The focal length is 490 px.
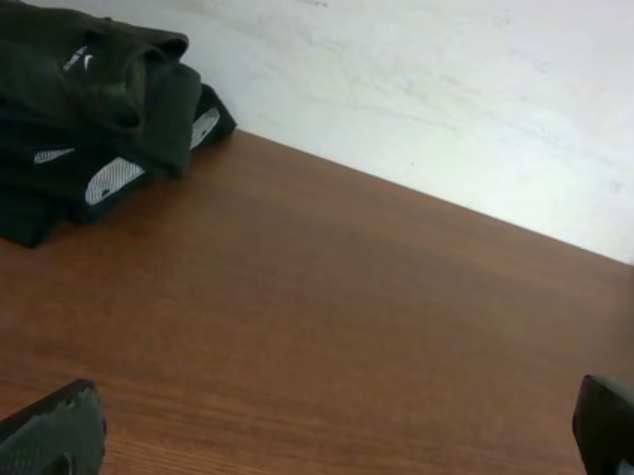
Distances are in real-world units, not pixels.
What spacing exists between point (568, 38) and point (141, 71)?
45.4cm

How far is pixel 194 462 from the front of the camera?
0.823ft

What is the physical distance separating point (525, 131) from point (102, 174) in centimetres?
48.2

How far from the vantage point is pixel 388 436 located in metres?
0.302

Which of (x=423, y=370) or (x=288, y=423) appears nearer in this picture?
(x=288, y=423)

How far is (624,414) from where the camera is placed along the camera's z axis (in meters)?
0.077

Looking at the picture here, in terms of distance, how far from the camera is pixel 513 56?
1.781 feet

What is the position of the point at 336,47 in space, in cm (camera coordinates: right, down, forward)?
(2.3, -21.7, 55.1)

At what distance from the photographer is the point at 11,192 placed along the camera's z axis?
335 mm

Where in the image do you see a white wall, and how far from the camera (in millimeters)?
(492, 81), 559 millimeters

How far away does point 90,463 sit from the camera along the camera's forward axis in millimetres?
93

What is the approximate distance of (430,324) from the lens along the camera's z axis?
1.347 ft

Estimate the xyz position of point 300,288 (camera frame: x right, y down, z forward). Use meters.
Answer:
(-0.013, 0.041, 0.394)

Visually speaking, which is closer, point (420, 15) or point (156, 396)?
point (156, 396)

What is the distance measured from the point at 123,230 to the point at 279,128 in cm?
27.8

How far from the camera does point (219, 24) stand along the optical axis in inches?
21.56

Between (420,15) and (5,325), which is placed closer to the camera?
(5,325)

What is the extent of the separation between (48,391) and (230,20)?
0.433 meters
